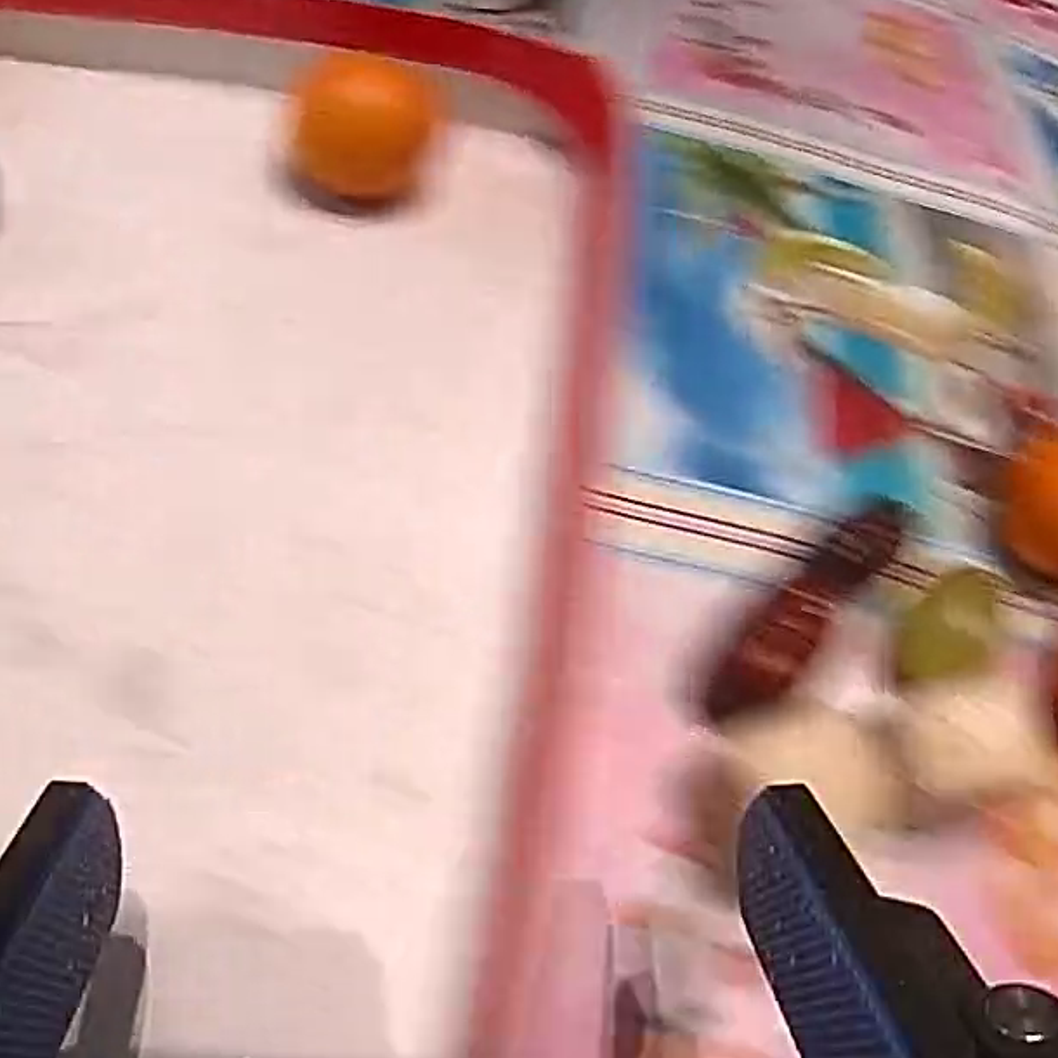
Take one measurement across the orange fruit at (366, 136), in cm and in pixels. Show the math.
Real span ≈ 3.3 cm
Edge pixels: (289, 117), (432, 153)
Span in pixels = √((432 - 289)² + (153 - 117)²) = 147 px
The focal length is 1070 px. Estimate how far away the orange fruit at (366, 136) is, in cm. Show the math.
Depth = focal length · real span / span in pixels = 1070 · 3.3 / 147 = 24.0 cm
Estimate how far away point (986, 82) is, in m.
0.337
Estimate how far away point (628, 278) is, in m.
0.246
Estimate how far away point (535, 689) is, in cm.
17.7
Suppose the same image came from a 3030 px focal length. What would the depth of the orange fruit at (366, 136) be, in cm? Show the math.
Depth = focal length · real span / span in pixels = 3030 · 3.3 / 147 = 68.0 cm
